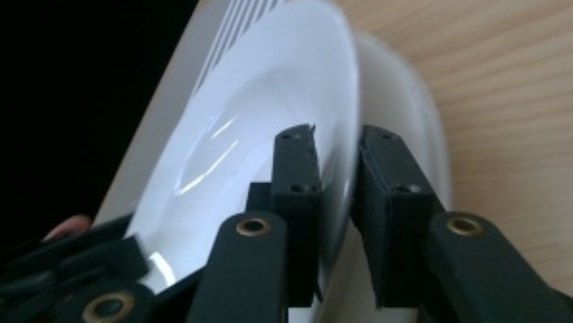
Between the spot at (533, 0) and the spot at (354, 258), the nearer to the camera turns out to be the spot at (354, 258).
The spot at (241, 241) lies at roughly 2.7 inches from the camera.
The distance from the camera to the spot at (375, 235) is 3.1 inches.
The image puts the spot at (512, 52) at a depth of 6.3 inches.
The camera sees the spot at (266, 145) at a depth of 7.8 inches.
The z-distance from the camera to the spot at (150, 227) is 9.3 inches.
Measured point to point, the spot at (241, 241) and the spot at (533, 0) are 6.4 inches apart.
